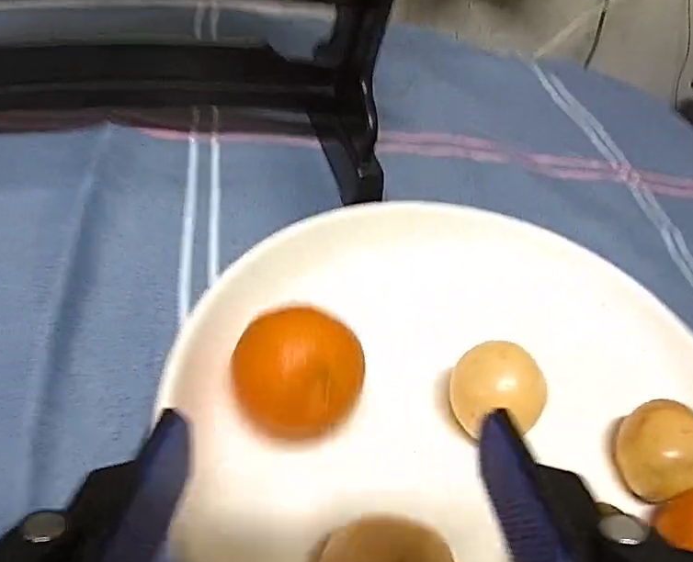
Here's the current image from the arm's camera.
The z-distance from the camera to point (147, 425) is 195 mm.
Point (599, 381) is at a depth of 249 mm.
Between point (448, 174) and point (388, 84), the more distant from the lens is point (388, 84).
